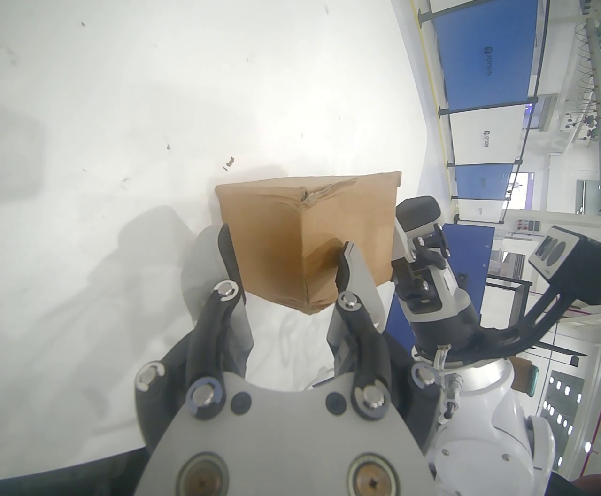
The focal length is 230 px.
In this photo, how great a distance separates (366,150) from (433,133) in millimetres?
3947

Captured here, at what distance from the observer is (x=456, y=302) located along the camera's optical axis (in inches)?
7.17

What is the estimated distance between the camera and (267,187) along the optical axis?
0.122 metres

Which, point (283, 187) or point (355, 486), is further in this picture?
point (283, 187)

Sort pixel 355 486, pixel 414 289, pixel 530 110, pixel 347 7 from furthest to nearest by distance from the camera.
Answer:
pixel 530 110 > pixel 347 7 > pixel 414 289 > pixel 355 486

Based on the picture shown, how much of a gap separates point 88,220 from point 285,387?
10.15 inches

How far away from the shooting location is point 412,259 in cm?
16.6

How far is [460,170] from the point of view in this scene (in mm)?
4147

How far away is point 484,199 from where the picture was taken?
4.579m

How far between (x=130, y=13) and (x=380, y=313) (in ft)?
0.639

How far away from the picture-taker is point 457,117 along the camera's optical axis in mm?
3261

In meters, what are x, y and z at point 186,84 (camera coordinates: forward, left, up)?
(0.133, 0.065, 0.101)

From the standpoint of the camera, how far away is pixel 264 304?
216 mm

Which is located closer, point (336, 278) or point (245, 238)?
point (336, 278)

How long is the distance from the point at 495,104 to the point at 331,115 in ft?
13.528

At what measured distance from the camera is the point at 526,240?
4.527 meters

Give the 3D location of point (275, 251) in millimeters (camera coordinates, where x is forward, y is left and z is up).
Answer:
(126, 9, -2)

